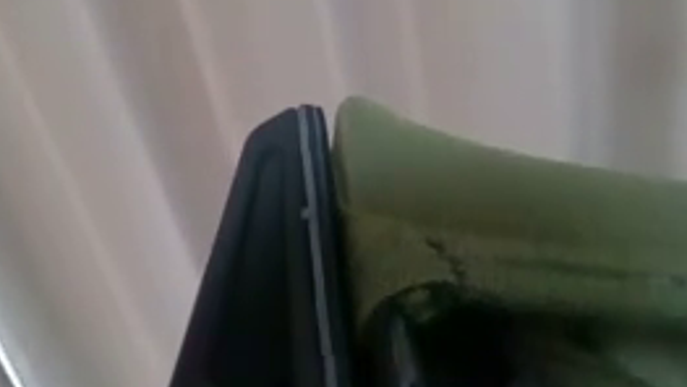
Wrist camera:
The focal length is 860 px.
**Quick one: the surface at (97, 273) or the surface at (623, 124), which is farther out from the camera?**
The surface at (623, 124)

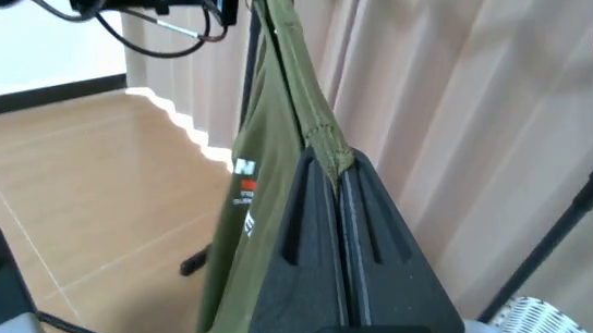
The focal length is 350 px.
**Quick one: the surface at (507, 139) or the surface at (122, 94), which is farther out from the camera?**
The surface at (122, 94)

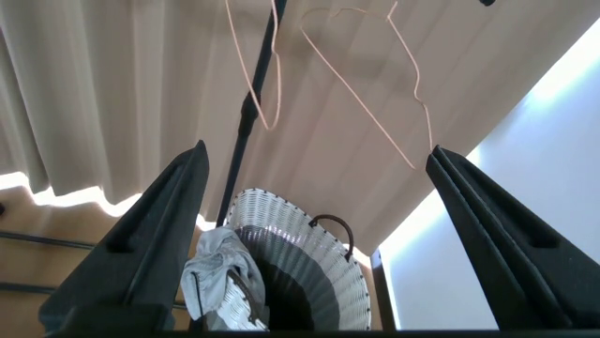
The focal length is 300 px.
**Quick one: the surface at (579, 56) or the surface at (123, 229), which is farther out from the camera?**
The surface at (579, 56)

